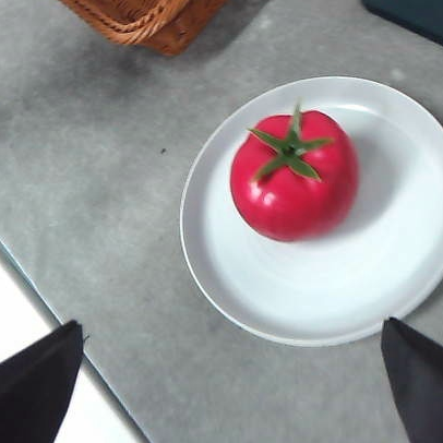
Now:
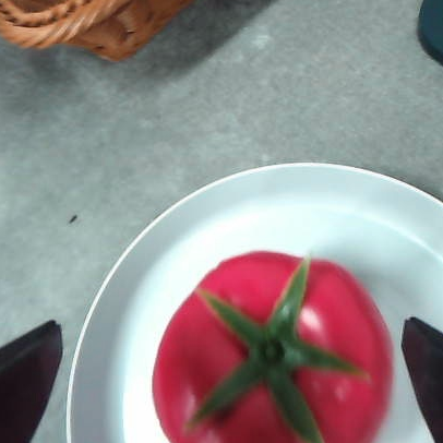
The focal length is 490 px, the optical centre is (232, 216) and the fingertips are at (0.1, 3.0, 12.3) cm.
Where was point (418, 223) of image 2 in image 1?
[372, 101]
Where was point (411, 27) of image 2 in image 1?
out of view
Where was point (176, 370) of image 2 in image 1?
[241, 167]
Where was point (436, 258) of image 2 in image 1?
[387, 120]
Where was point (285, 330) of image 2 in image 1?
[294, 138]
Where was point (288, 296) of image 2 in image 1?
[294, 123]
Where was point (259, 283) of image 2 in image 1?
[278, 124]
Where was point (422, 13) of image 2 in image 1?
out of view
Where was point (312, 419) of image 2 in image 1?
[312, 169]
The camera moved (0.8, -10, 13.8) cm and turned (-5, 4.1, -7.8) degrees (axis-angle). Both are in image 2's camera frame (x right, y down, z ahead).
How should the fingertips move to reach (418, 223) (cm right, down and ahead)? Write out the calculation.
Match in image 1: (372, 101)
Lens distortion: small
Corrected for the turn = (372, 101) rotated by (5, -4.1, 7.8) degrees = (355, 76)
Shift in y = 76 - 223 = -147 px
Pixels from centre = 76 - 216 = -140 px
Depth = (focal length * move down - pixels from centre * move ahead) / shift = (490 * (-10) - (-140) * 13.8) / (-147) = (-4900 - (-1932)) / (-147) = -2968 / (-147) = 20.2 cm
Right of the camera = (x - centre x) * depth / focal length = (418 - 232) * 20.2 / 490 = 7.7 cm
Down from the camera = (y - centre y) * depth / focal length = (223 - 216) * 20.2 / 490 = 0.3 cm
From the fingertips = (right, down, depth) - fingertips = (7.7, 0.3, 20.2) - (0.1, 3.0, 12.3) = (7.6, -2.7, 7.9) cm
If I closed now, would that point be between the fingertips? no
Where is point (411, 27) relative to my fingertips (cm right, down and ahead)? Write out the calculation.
Match in image 1: out of view, so can't triangulate
Depth ≈ 24.1 cm
Right of the camera = (x - centre x) * depth / focal length = (411 - 232) * 24.1 / 490 = 8.8 cm
Down from the camera = (y - centre y) * depth / focal length = (27 - 216) * 24.1 / 490 = -9.3 cm
From the fingertips = (right, down, depth) - fingertips = (8.8, -9.3, 24.1) - (0.1, 3.0, 12.3) = (8.7, -12.3, 11.8) cm
If I closed now, would that point be between the fingertips? no
